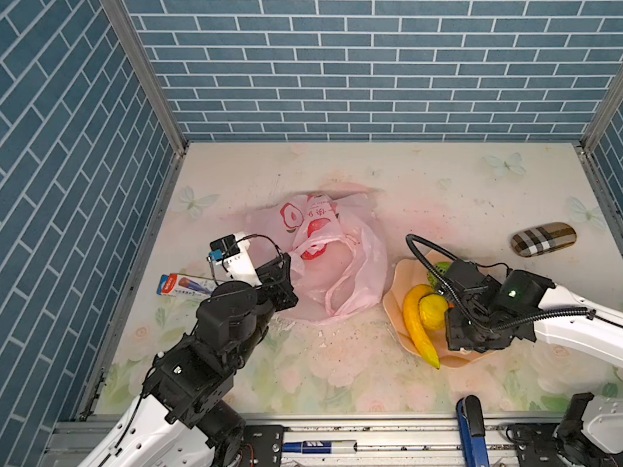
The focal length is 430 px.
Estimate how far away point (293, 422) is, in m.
0.795
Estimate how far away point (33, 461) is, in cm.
72.6
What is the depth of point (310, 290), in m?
0.943
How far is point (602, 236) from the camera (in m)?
1.048
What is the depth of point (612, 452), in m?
0.619
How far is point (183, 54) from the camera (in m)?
1.043
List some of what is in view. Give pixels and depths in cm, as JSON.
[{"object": "blue stapler", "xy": [470, 407], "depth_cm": 76.4}, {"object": "pen refill box", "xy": [167, 283], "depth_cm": 94.1}]
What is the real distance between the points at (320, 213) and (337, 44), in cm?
41.4
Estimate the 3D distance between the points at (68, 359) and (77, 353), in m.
0.024
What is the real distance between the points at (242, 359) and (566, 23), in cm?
96.2
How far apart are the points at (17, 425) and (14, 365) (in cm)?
10.0
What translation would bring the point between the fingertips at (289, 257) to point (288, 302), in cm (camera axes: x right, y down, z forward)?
1.6, 5.2, -9.4
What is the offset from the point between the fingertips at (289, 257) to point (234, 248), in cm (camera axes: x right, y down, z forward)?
-6.3, -3.1, -10.5
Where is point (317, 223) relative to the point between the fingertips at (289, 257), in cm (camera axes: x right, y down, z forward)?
3.1, -4.4, 14.9
